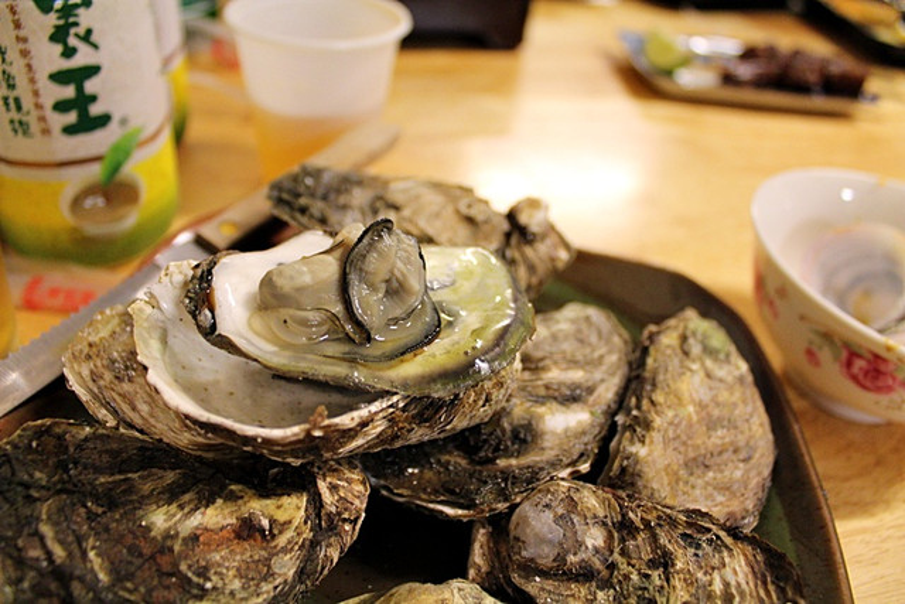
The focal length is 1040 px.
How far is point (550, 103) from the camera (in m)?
0.701
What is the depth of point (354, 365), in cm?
27.0
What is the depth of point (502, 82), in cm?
72.3
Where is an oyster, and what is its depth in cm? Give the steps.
Location: (242, 389)
Opposite edges: (64, 355), (484, 419)
Size in pixels = sqrt((484 - 64)^2 + (419 - 355)^2) = 425 px
True size ≈ 11.1 cm
Distance = focal length * true size / size in pixels = 1040 * 11.1 / 425 = 27.2 cm
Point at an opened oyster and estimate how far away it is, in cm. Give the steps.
Location: (310, 410)
Opposite edges: (68, 372), (530, 330)
Size in pixels = sqrt((530 - 68)^2 + (372 - 330)^2) = 464 px
True size ≈ 12.2 cm
Distance = focal length * true size / size in pixels = 1040 * 12.2 / 464 = 27.3 cm
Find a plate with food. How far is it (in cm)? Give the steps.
Location: (747, 72)
Opposite edges: (628, 55), (874, 95)
Size in pixels = sqrt((874 - 628)^2 + (95 - 55)^2) = 249 px
True size ≈ 16.9 cm
Distance = focal length * true size / size in pixels = 1040 * 16.9 / 249 = 70.6 cm
